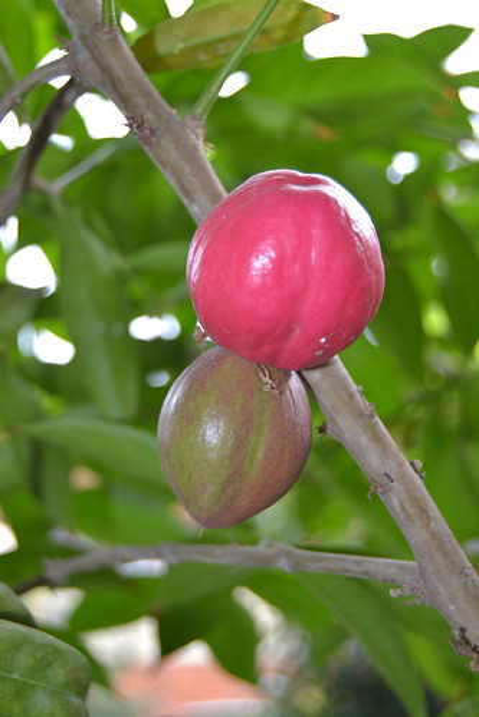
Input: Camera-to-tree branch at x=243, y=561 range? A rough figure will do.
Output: approximately 21in
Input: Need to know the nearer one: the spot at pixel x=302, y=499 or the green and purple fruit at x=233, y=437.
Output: the green and purple fruit at x=233, y=437
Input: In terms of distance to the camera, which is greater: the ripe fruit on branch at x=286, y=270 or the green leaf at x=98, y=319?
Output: the green leaf
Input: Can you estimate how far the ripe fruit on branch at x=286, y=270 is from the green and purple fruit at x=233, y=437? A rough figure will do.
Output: approximately 2in
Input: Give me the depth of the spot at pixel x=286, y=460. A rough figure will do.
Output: approximately 18in
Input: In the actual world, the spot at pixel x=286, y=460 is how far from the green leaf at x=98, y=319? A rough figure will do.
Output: approximately 11in
